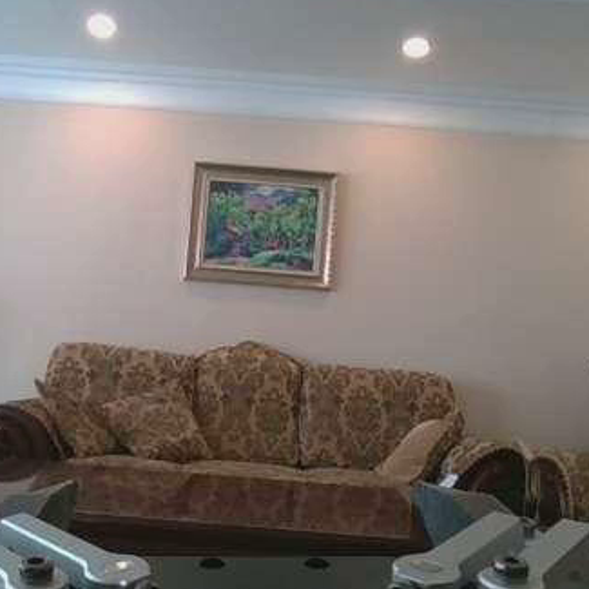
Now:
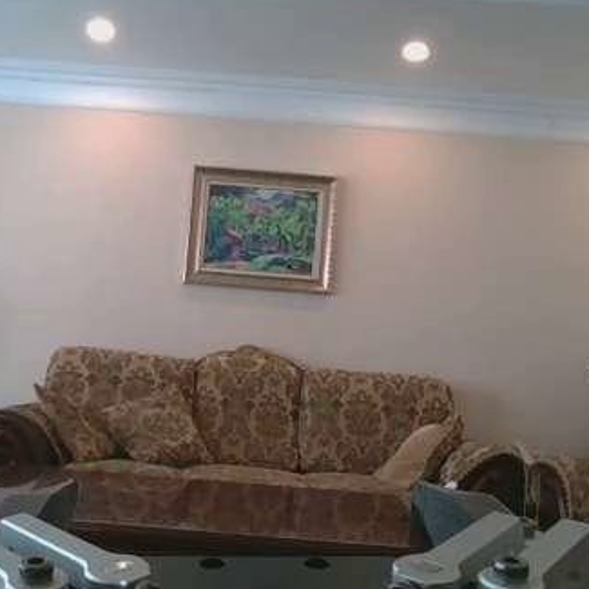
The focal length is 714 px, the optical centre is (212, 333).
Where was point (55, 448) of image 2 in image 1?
[55, 443]
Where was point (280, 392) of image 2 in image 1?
[280, 388]
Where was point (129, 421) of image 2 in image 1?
[130, 416]
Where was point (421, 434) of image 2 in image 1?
[422, 429]
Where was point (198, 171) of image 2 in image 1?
[198, 167]
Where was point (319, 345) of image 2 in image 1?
[320, 341]
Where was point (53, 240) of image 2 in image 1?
[54, 236]
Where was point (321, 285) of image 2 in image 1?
[322, 281]
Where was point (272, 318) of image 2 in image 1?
[273, 314]
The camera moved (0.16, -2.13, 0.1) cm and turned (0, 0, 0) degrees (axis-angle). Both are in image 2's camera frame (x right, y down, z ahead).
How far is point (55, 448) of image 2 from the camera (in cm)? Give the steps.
Same point in image 1: (55, 443)
Lens distortion: small
Corrected for the turn = (55, 443) rotated by (0, 0, 0) degrees = (55, 443)
Shift in y = 443 - 448 = -5 px, too small to triangulate
Depth ~ 301.4 cm
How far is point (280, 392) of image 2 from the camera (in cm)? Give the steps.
Same point in image 1: (280, 388)
Lens distortion: small
Corrected for the turn = (280, 388) rotated by (0, 0, 0) degrees = (280, 388)
Shift in y = 388 - 392 = -4 px, too small to triangulate
Depth ~ 359.7 cm
